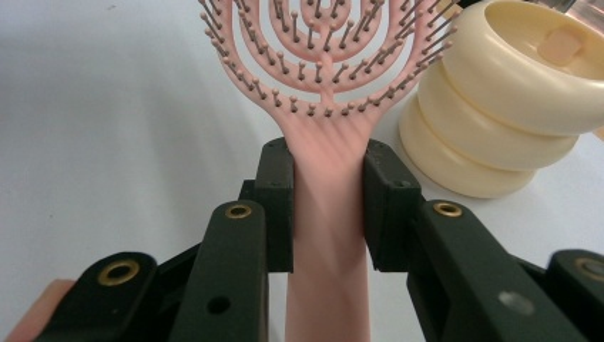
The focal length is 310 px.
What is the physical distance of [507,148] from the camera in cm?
17.7

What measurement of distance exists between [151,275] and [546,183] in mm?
292

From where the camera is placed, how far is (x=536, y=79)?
14.6cm

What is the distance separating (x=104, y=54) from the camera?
247 millimetres

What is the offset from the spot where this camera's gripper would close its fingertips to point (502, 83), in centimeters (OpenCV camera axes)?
(9.1, -5.0, 4.1)

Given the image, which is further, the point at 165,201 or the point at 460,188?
the point at 460,188

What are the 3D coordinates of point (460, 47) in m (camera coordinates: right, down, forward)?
(0.088, -0.068, 0.169)

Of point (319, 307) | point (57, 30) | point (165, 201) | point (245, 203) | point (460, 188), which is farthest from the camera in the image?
point (57, 30)

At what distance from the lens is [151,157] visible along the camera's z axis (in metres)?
0.20

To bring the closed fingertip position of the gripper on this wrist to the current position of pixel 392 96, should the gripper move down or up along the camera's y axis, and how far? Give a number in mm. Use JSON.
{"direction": "up", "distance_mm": 29}

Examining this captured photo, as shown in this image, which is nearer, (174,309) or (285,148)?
(174,309)

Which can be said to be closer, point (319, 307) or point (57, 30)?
point (319, 307)

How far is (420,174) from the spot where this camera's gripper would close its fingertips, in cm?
13.7

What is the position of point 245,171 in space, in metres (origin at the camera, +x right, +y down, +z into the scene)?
(-0.037, 0.001, 0.204)

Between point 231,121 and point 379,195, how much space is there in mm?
167

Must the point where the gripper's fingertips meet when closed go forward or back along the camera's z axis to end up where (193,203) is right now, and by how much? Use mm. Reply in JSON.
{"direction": "forward", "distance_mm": 72}

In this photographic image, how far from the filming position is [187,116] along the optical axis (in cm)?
22.4

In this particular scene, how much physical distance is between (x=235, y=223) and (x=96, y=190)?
0.15 metres

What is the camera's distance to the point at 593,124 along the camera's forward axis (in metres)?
0.16

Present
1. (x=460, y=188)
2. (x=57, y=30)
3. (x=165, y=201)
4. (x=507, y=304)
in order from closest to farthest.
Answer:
(x=507, y=304), (x=165, y=201), (x=460, y=188), (x=57, y=30)

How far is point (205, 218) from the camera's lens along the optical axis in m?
0.18

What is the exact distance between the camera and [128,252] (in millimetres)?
64

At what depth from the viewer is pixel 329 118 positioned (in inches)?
3.77

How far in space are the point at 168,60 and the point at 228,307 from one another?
0.26m

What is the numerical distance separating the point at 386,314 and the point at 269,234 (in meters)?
0.12

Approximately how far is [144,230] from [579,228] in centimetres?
29.3

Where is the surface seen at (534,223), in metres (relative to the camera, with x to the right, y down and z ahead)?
(0.167, 0.037, 0.220)
